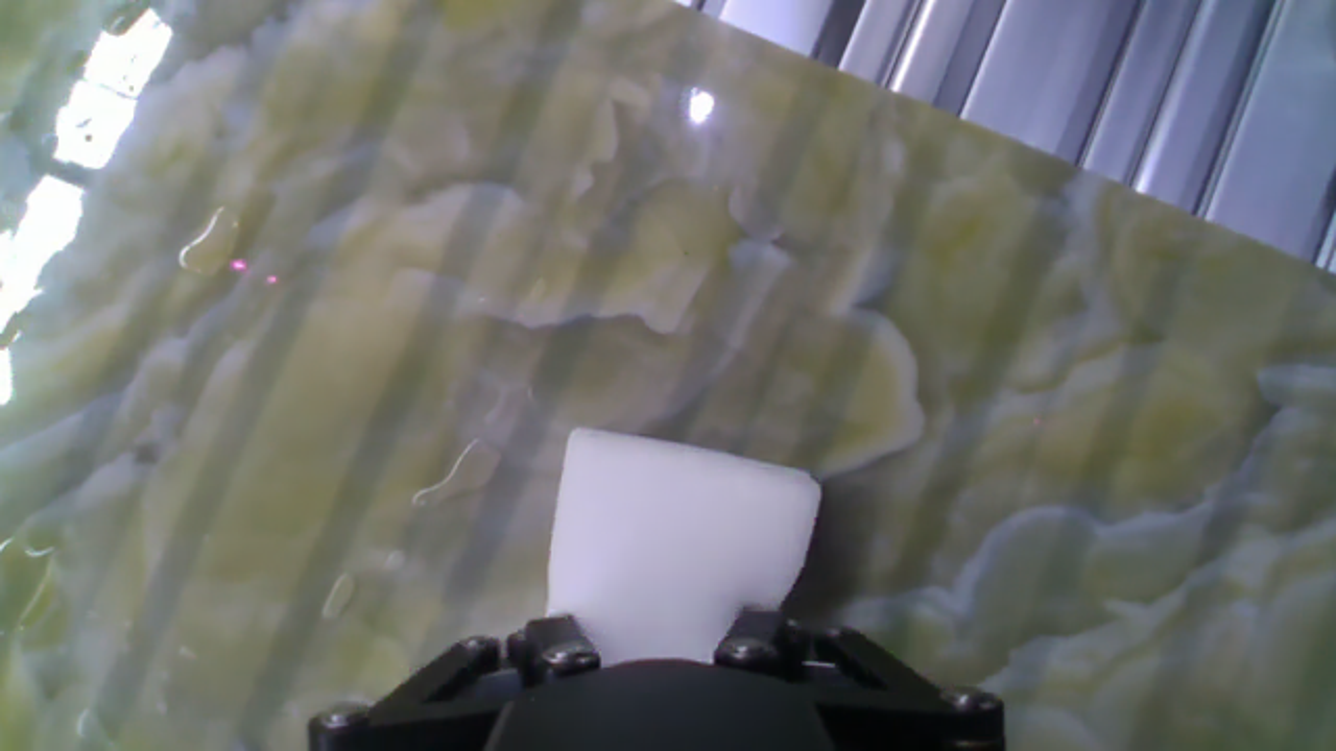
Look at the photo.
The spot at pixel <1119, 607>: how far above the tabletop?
0.0 centimeters
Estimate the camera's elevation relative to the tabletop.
27.0 centimeters
